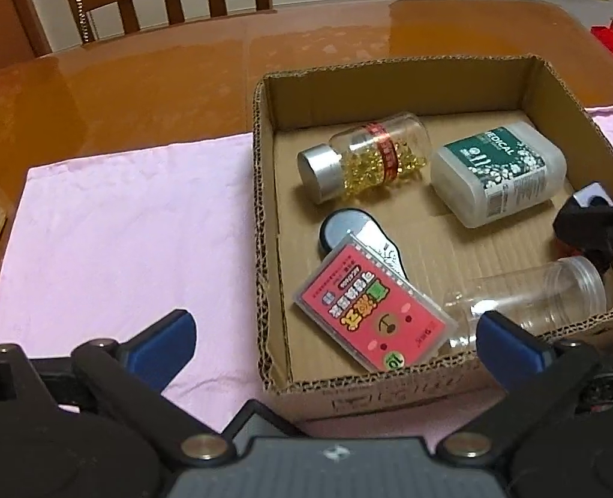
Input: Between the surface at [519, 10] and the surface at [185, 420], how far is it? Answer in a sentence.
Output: The direct distance between the surface at [185, 420] and the surface at [519, 10] works out to 68.2 cm.
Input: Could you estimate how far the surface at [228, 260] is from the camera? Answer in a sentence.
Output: The surface at [228, 260] has a depth from the camera of 32.7 cm.
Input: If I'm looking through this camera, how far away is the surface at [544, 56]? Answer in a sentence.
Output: The depth of the surface at [544, 56] is 46.3 cm.
